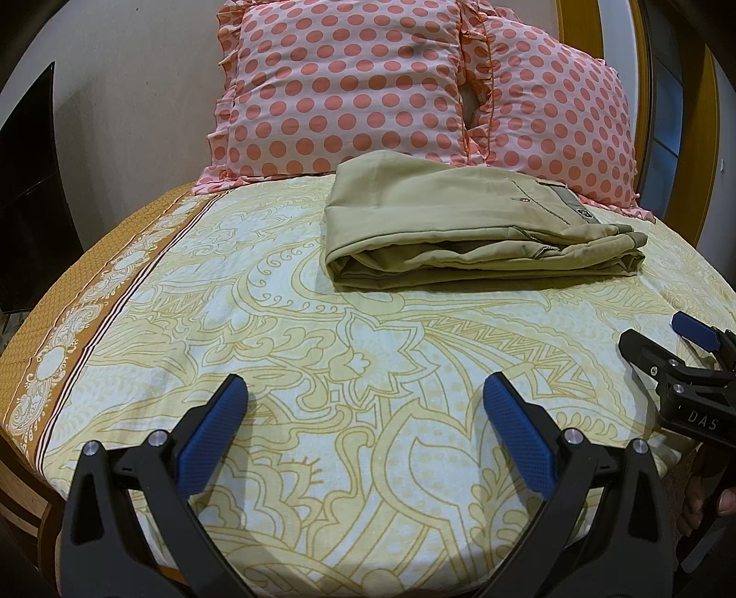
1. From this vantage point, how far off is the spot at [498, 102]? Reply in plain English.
In camera coordinates, the spot at [498, 102] has a depth of 39.7 cm.
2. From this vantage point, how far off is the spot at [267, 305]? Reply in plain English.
In camera coordinates, the spot at [267, 305] has a depth of 15.8 cm.
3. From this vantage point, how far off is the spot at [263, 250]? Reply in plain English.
In camera coordinates, the spot at [263, 250] has a depth of 21.2 cm.
